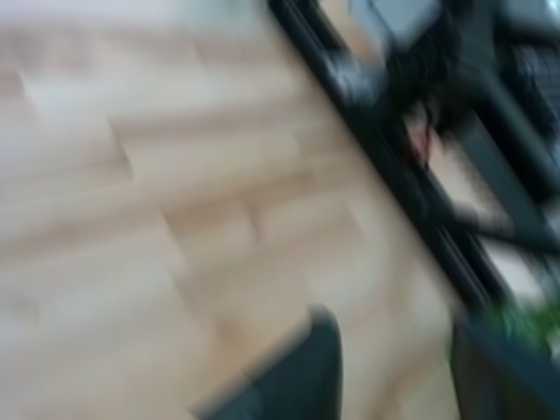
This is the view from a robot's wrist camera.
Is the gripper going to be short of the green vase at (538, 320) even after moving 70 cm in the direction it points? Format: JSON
{"answer": false}

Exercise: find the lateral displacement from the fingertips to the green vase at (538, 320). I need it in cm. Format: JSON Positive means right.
{"right_cm": 16.1}

